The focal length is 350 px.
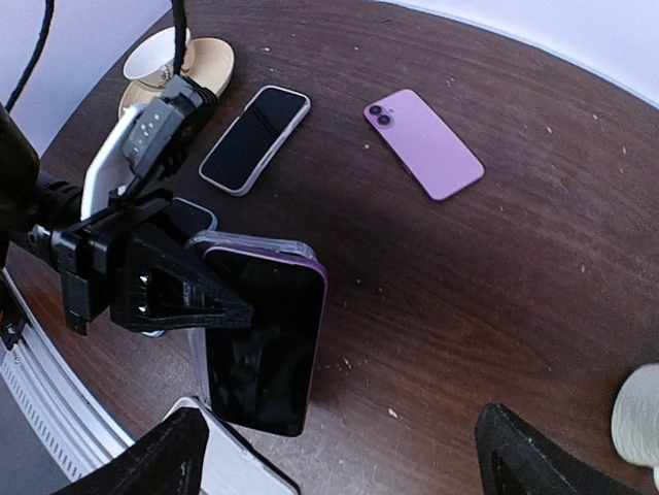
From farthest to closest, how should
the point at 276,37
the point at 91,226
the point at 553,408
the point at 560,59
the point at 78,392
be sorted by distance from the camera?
the point at 276,37 > the point at 560,59 > the point at 78,392 > the point at 553,408 > the point at 91,226

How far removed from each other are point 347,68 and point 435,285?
0.304 meters

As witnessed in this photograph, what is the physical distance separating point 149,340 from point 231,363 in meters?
0.190

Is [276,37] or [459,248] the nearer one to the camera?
[459,248]

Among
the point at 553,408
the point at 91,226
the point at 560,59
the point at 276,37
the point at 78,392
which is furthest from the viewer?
the point at 276,37

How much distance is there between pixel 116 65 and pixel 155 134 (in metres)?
0.625

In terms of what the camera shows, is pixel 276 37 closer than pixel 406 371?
No

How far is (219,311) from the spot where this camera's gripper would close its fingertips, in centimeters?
11.4

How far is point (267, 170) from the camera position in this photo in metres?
0.385

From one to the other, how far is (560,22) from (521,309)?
1.394ft

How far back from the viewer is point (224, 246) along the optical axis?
0.178 metres

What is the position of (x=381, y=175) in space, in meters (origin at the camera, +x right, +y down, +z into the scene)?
(0.049, -0.073, 0.360)

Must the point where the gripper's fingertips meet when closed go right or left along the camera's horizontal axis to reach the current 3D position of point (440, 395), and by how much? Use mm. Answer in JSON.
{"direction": "right", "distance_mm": 90}

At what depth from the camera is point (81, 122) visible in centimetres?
50.4

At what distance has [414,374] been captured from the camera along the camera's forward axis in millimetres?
287

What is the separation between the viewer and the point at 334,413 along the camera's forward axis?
285mm

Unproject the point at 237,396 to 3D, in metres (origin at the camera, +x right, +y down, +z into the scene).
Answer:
(-0.067, 0.104, 0.219)

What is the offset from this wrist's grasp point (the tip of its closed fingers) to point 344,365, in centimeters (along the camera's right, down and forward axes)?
(0.7, 5.2, 20.7)

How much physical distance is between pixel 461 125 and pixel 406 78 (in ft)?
0.326

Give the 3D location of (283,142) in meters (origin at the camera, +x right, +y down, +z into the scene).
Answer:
(-0.059, -0.120, 0.395)

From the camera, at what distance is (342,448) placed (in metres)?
0.273

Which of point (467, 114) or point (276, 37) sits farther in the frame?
point (276, 37)

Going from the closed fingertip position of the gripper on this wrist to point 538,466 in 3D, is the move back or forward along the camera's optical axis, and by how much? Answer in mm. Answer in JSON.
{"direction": "back", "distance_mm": 32}

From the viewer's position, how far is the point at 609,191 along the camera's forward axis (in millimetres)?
312

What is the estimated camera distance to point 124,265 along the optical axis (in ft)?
0.532

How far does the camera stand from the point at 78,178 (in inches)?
17.66

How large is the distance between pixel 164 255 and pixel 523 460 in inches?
6.75
